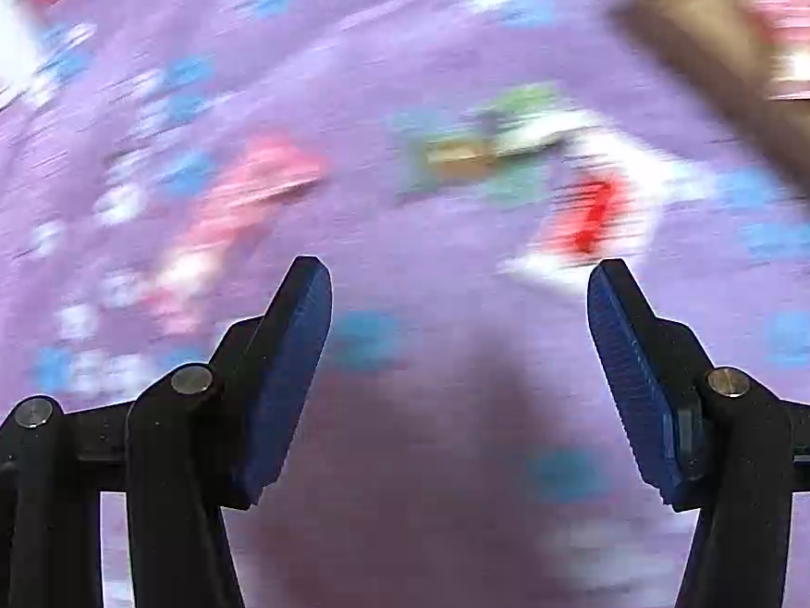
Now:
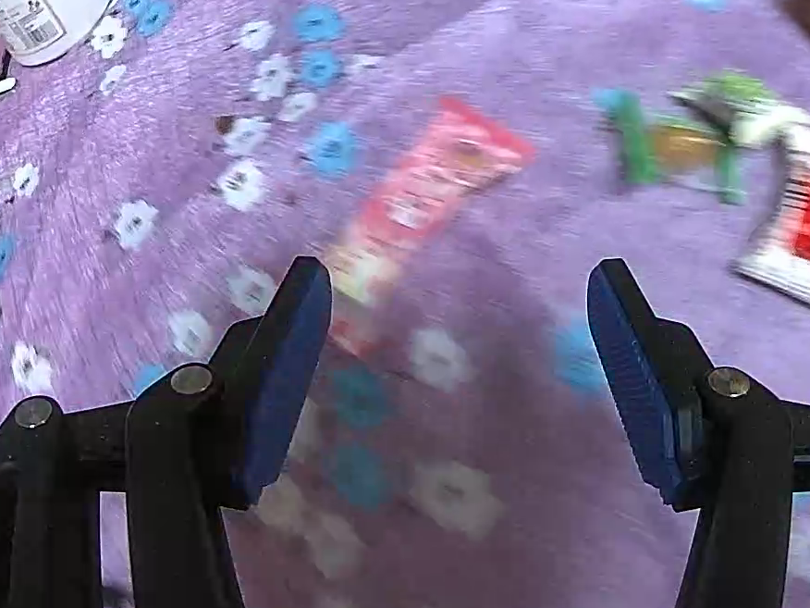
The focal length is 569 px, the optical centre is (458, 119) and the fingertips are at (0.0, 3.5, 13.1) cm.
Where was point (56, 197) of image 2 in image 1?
out of view
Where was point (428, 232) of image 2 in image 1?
[234, 240]
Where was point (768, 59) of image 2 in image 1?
[584, 70]
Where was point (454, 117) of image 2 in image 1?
[266, 143]
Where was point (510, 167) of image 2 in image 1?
[303, 183]
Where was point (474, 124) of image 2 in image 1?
[280, 148]
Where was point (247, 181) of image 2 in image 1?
[125, 202]
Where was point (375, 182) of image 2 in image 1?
[204, 199]
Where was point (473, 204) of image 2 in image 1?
[277, 216]
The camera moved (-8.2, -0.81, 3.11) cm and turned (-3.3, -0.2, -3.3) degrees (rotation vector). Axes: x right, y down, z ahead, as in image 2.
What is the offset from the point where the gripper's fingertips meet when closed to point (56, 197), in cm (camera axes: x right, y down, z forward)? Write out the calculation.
Match in image 1: out of view, so can't triangulate
Estimated depth: about 21.9 cm
Right of the camera: about -19.1 cm
Down from the camera: about 3.7 cm
From the fingertips = (right, down, depth) - fingertips = (-19.1, 3.7, 21.9) - (0.0, 3.5, 13.1) = (-19.1, 0.2, 8.8) cm
If I closed now, would that point be between the fingertips? no
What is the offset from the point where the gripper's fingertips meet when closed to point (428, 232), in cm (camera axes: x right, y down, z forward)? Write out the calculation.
Match in image 1: (234, 240)
Lens distortion: too large to triangulate
Estimated depth: about 18.4 cm
Right of the camera = (x - centre x) * depth / focal length = (428 - 458) * 18.4 / 569 = -1.0 cm
Down from the camera = (y - centre y) * depth / focal length = (232 - 119) * 18.4 / 569 = 3.7 cm
From the fingertips = (right, down, depth) - fingertips = (-1.0, 3.7, 18.4) - (0.0, 3.5, 13.1) = (-1.0, 0.2, 5.3) cm
If I closed now, would that point be between the fingertips? no
